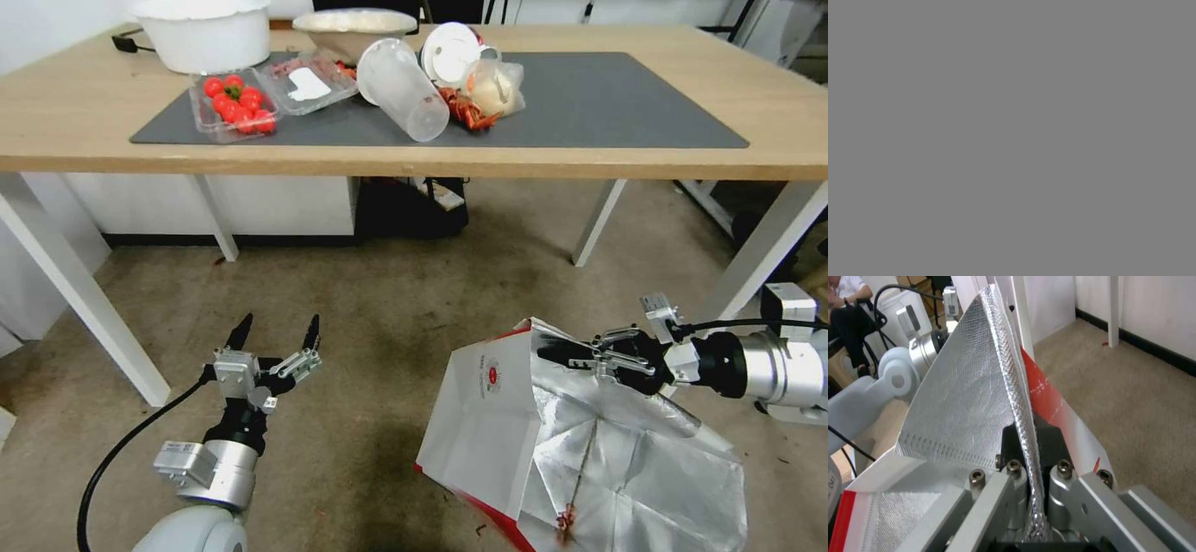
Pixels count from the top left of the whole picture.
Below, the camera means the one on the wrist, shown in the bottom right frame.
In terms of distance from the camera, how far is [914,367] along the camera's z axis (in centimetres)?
40.3

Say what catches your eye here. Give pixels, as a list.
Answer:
- bag (962, 398)

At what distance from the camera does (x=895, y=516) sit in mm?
176

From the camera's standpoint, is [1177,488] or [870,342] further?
[870,342]

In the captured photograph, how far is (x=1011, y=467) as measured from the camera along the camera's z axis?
0.316ft

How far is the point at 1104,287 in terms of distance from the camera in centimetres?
113.1

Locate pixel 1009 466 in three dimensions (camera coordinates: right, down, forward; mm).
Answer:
(-2, 20, 97)

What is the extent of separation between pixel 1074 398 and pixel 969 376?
88.3cm

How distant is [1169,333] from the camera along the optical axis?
33.05 inches

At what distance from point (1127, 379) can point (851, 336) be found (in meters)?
2.245

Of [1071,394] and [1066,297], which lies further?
[1066,297]

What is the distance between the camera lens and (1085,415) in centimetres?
86.6

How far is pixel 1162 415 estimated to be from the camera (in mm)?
740

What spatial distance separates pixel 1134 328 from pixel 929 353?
3.525ft

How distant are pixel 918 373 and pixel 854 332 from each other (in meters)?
1.937

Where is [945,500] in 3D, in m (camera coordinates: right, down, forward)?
(-0.027, 0.026, 0.075)

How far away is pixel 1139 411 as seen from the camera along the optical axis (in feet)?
2.570

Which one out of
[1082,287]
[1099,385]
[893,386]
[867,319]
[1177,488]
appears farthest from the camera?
[867,319]
